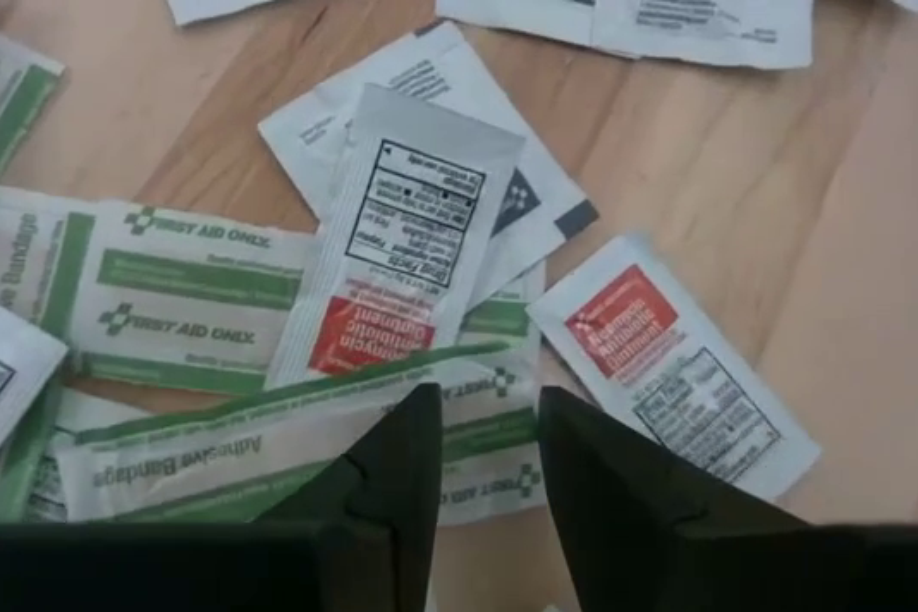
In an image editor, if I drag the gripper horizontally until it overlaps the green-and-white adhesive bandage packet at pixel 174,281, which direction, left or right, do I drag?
Left.
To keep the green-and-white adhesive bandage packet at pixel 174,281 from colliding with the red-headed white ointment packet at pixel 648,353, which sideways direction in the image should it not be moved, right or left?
Right.
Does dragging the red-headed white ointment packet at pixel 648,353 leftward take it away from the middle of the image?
No.
